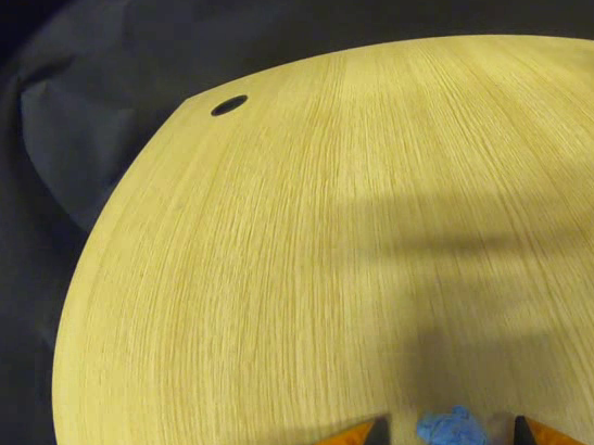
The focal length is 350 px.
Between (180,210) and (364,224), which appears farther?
(180,210)

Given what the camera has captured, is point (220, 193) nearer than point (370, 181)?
No

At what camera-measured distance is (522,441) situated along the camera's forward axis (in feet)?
0.282

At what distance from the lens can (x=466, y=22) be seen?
0.440 meters

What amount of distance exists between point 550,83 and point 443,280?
1.065 ft

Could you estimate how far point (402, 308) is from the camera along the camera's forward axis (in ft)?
0.577

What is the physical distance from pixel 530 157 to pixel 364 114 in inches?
6.73

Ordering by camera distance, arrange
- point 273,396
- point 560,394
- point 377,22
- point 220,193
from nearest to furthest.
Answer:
point 560,394
point 273,396
point 220,193
point 377,22

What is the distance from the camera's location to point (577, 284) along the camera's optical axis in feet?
0.462

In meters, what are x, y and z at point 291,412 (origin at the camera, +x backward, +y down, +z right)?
(-0.161, 0.110, -0.012)

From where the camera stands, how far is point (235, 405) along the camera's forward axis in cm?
17.8

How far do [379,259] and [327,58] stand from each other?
1.485 ft

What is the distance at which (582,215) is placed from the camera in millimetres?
170

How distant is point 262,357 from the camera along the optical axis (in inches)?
7.52

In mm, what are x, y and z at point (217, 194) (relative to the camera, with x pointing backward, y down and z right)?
(-326, -31, -77)

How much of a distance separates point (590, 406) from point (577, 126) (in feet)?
0.909

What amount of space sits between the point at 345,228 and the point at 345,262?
3.0cm

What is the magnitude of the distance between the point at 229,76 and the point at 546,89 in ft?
1.654

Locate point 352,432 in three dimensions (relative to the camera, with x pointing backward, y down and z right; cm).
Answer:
(-12.2, 9.9, 1.5)

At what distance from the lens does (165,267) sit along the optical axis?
28.8 cm

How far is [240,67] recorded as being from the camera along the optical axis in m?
0.562

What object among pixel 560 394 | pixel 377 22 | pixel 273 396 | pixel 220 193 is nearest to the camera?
pixel 560 394

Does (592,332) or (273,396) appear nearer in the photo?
(592,332)
